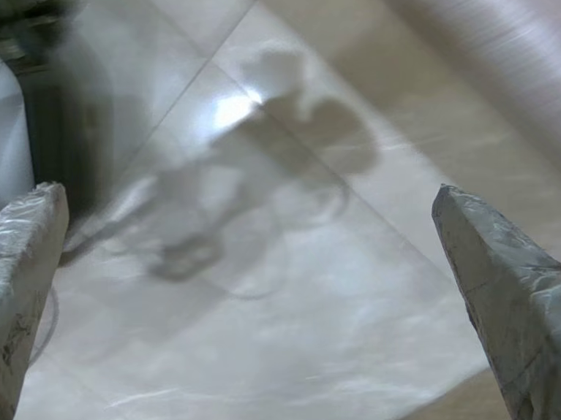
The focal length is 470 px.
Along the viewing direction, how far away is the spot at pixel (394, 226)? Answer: 567mm
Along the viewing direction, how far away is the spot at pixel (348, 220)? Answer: 571mm
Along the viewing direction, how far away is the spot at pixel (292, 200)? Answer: 569mm
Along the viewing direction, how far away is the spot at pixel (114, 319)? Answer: 630mm
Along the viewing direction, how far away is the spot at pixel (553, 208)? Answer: 544mm
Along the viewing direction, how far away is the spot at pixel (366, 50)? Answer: 504mm
